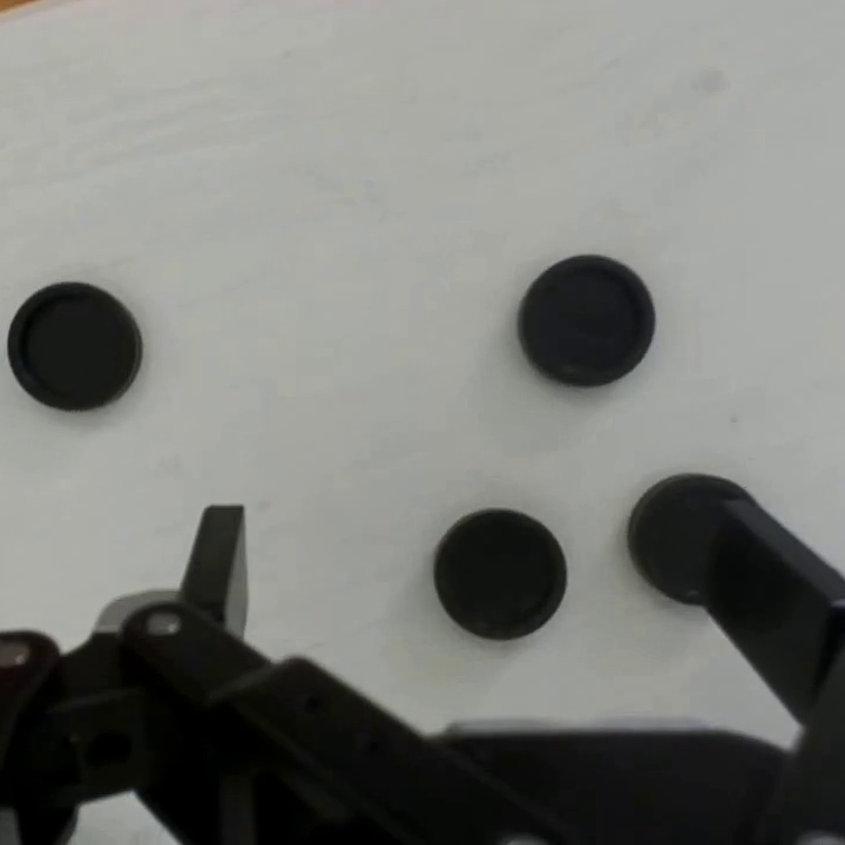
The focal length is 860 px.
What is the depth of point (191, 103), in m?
0.212
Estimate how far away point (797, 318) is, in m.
0.207
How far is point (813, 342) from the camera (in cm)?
20.7
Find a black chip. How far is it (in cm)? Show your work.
Pixel: (72, 338)
Endpoints: (8, 346), (141, 346)
Apparent size = 141 - 8 = 133 px
Actual size ~ 3.2 cm
Distance = focal length * actual size / apparent size = 860 * 3.2 / 133 = 20.7 cm
